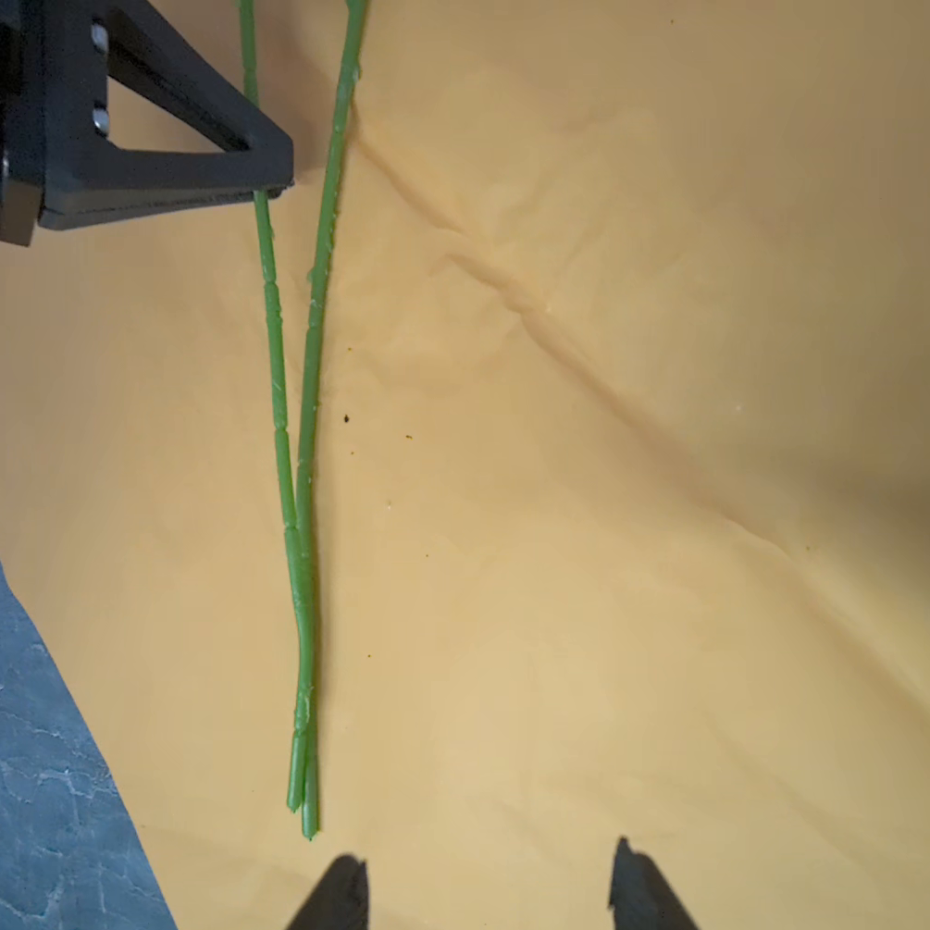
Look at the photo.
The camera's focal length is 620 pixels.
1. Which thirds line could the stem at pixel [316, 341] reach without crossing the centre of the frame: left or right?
Left.
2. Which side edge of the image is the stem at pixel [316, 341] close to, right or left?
Left.
